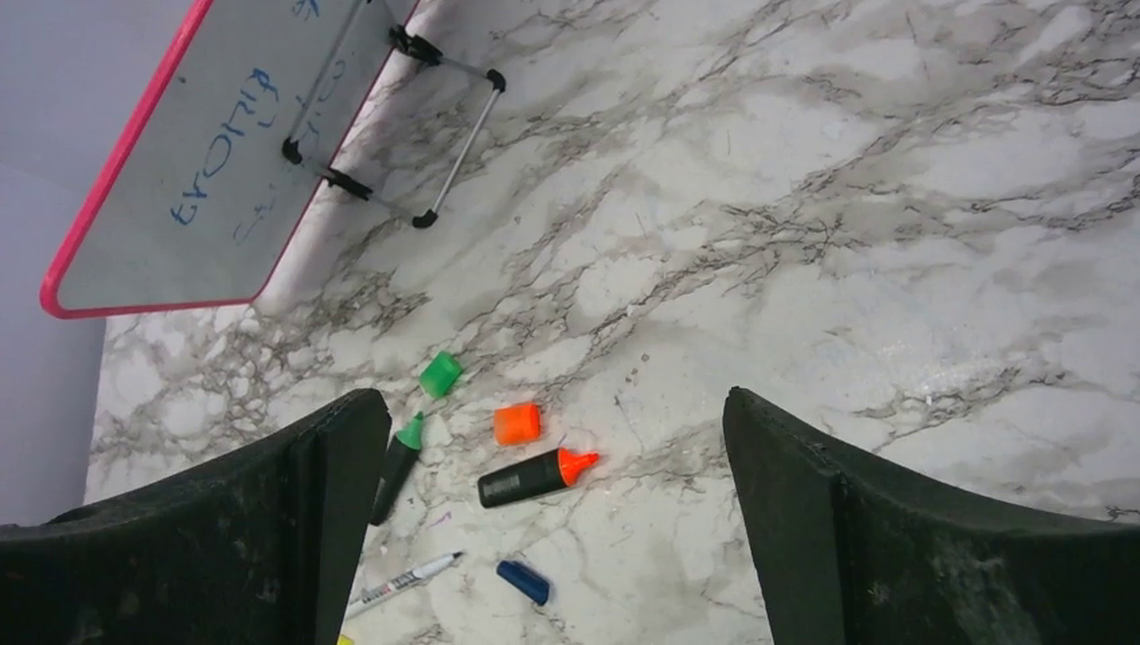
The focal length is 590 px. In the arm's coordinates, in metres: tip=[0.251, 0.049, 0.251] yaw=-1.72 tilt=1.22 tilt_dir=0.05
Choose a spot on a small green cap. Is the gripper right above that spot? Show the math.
Small green cap: at (441, 372)
Going straight down, the gripper lands at: (753, 458)
Gap right in the image ≈ -0.234 m
Gap up in the image ≈ 0.075 m
Image right, in the arm's axes = (cos(yaw), sin(yaw)) = (cos(-1.72), sin(-1.72)) = (-0.149, -0.989)
Image up, in the arm's axes = (-sin(yaw), cos(yaw)) = (0.989, -0.149)
Move = gap right × image right + gap up × image up = -0.234 × (-0.149, -0.989) + 0.075 × (0.989, -0.149) = (0.109, 0.220) m
Target = tip + move = (0.251, 0.049) + (0.109, 0.220) = (0.360, 0.269) m
Distance to move = √(0.109² + 0.220²) = 0.246 m
Lined up (within 0.02 m)? 0.246 ≥ 0.02, so no
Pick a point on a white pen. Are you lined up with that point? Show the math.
White pen: at (374, 597)
Going straight down, the gripper lands at: (753, 458)
Gap right in the image ≈ -0.299 m
Gap up in the image ≈ -0.096 m
Image right, in the arm's axes = (cos(yaw), sin(yaw)) = (cos(-1.72), sin(-1.72)) = (-0.149, -0.989)
Image up, in the arm's axes = (-sin(yaw), cos(yaw)) = (0.989, -0.149)
Move = gap right × image right + gap up × image up = -0.299 × (-0.149, -0.989) + (-0.096) × (0.989, -0.149) = (-0.050, 0.310) m
Target = tip + move = (0.251, 0.049) + (-0.050, 0.310) = (0.201, 0.359) m
Distance to move = √((-0.050)² + 0.310²) = 0.314 m
Lined up (within 0.02 m)? 0.314 ≥ 0.02, so no
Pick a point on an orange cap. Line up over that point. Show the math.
Orange cap: at (516, 419)
Going straight down, the gripper lands at: (753, 458)
Gap right in the image ≈ -0.162 m
Gap up in the image ≈ 0.033 m
Image right, in the arm's axes = (cos(yaw), sin(yaw)) = (cos(-1.72), sin(-1.72)) = (-0.149, -0.989)
Image up, in the arm's axes = (-sin(yaw), cos(yaw)) = (0.989, -0.149)
Move = gap right × image right + gap up × image up = -0.162 × (-0.149, -0.989) + 0.033 × (0.989, -0.149) = (0.057, 0.155) m
Target = tip + move = (0.251, 0.049) + (0.057, 0.155) = (0.308, 0.204) m
Distance to move = √(0.057² + 0.155²) = 0.165 m
Lined up to begin with (within 0.02 m)? 0.165 ≥ 0.02, so no
